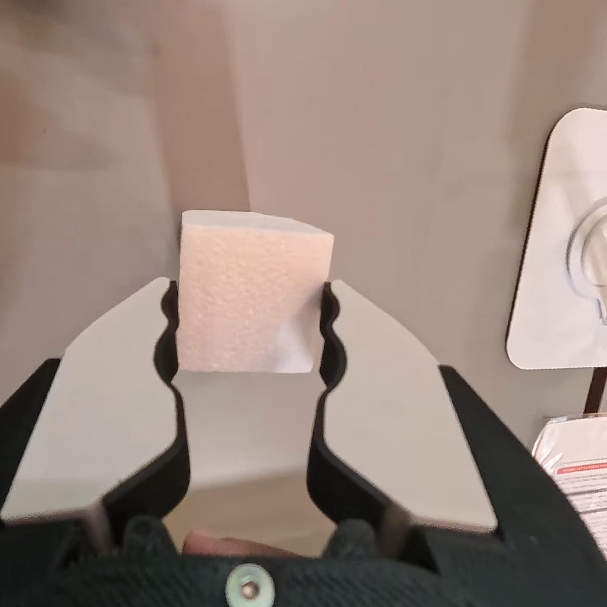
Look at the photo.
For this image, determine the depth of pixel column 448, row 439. Approximately 8 centimetres
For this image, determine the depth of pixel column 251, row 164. Approximately 29 centimetres
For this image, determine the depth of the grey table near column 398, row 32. Approximately 30 centimetres
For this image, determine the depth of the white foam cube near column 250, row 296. Approximately 13 centimetres
